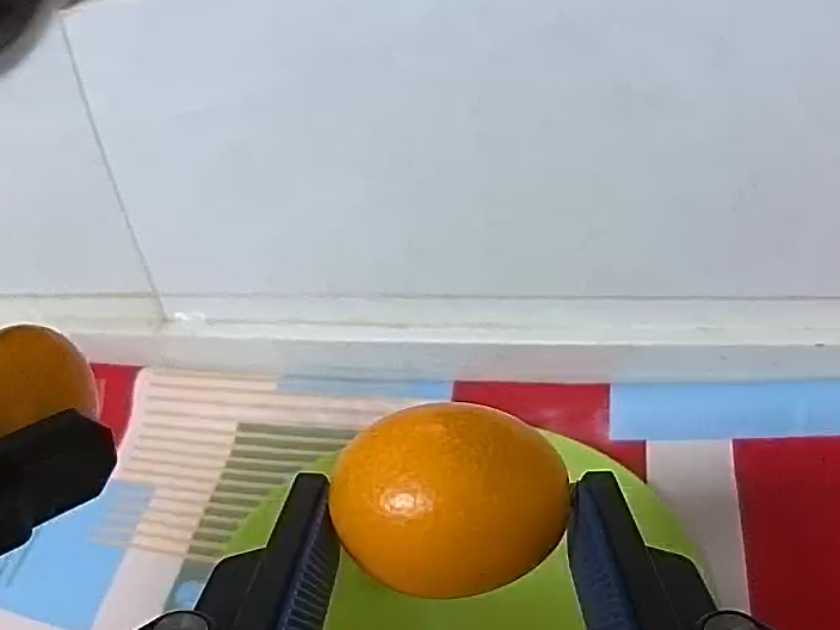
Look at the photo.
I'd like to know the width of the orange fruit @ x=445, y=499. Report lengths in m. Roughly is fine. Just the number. 0.03
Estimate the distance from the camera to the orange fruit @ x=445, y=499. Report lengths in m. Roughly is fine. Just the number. 0.10
